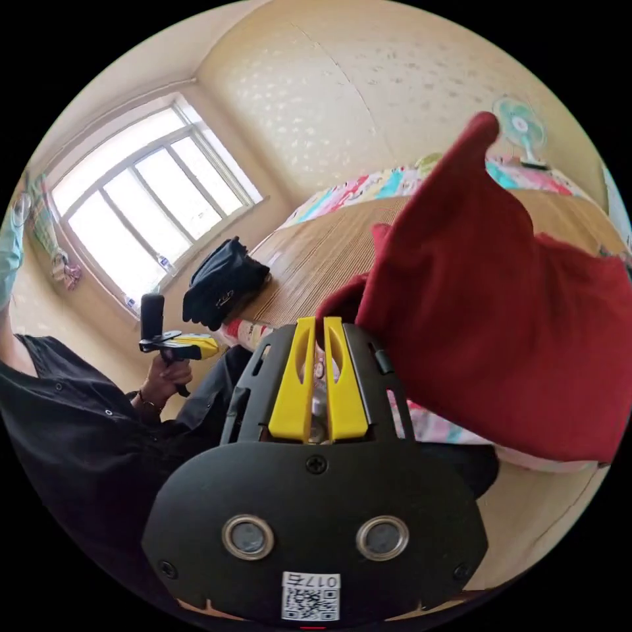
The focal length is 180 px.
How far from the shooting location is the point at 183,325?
2.079 metres

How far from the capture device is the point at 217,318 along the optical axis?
1.083 m

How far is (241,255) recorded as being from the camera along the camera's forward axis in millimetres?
985
